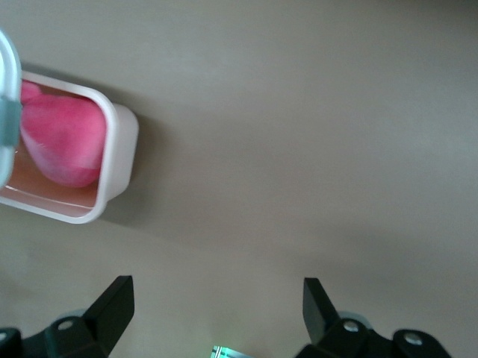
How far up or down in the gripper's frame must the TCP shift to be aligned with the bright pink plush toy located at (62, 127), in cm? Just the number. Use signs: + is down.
-11.1
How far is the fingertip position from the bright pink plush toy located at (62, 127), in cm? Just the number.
45.0
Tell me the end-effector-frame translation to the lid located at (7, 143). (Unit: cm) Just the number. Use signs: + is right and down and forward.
-29.1, -8.3, 22.3
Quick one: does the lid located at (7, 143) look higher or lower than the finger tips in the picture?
higher
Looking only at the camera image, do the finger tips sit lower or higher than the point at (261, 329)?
higher
